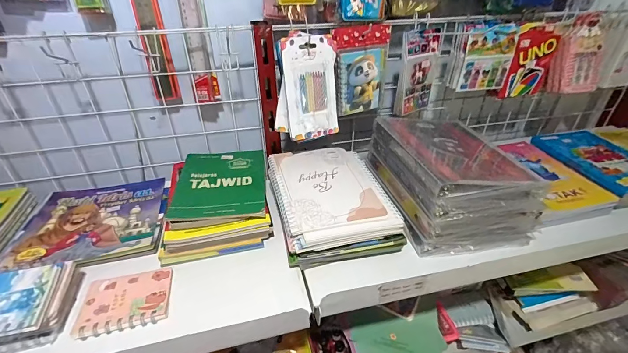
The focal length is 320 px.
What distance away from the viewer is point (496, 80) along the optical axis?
0.612 meters

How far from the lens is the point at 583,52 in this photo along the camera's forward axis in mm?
639

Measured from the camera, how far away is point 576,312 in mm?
636

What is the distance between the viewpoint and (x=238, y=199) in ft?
1.601

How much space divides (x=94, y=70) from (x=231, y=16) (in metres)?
0.264

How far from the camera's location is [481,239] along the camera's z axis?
0.467m

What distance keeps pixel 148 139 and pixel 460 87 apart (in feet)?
2.064

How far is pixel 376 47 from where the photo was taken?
21.60 inches

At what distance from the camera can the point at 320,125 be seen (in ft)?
1.780

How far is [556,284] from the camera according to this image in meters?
0.626

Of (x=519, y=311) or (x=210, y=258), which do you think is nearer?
(x=210, y=258)

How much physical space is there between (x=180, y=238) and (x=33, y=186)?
17.75 inches

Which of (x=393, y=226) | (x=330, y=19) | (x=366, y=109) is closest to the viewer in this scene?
(x=393, y=226)

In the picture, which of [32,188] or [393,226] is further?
[32,188]

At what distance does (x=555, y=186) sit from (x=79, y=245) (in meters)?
0.782

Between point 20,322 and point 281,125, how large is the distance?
0.394 metres

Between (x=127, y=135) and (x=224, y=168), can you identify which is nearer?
(x=224, y=168)

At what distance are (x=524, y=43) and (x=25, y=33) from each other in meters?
0.861

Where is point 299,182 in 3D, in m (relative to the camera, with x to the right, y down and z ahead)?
(-0.023, 0.009, 0.509)

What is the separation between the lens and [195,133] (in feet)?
2.241

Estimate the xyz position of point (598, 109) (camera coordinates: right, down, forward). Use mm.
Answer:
(777, -184, 883)

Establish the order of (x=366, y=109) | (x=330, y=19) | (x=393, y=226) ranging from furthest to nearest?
(x=366, y=109), (x=330, y=19), (x=393, y=226)

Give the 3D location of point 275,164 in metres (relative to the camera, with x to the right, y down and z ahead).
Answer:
(-0.067, -0.021, 0.555)
